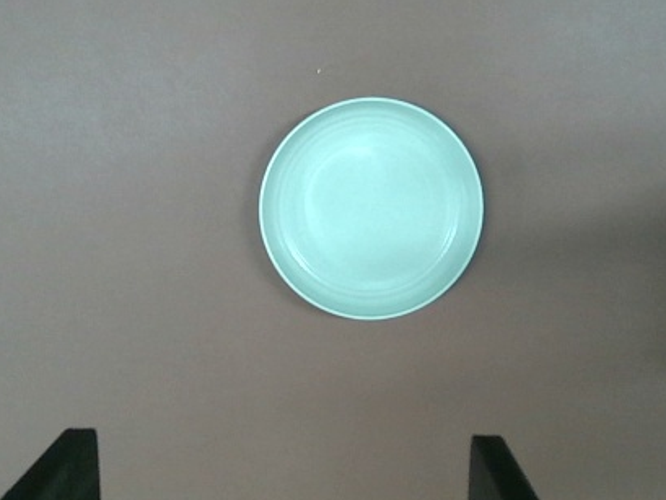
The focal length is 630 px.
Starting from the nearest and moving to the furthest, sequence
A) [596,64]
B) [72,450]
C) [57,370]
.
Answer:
1. [72,450]
2. [596,64]
3. [57,370]

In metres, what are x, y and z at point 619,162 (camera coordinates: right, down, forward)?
(0.239, -0.074, 0.528)

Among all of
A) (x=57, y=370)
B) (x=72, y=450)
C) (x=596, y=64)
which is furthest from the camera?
(x=57, y=370)

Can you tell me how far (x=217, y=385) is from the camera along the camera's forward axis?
570 mm

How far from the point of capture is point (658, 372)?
0.56 m

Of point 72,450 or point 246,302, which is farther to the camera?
point 246,302

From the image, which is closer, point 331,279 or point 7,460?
point 331,279

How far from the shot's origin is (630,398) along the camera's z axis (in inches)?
22.30

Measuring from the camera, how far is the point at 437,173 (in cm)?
52.9

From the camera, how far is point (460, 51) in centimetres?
51.5

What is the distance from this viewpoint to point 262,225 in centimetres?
53.0

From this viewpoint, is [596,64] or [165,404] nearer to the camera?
[596,64]

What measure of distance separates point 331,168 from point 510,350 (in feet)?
0.74

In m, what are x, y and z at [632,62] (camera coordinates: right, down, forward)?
(0.244, -0.153, 0.512)

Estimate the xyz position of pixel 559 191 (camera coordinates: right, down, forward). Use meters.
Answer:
(0.191, -0.050, 0.534)

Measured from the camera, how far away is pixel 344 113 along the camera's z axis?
519mm

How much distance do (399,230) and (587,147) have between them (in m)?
0.17

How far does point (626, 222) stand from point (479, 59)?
0.610 ft

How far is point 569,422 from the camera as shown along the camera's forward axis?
22.48 inches

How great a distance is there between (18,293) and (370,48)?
0.37m

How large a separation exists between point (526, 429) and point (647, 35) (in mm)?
353

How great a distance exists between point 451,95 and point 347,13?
10.9 cm

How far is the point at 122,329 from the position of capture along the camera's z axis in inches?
22.12
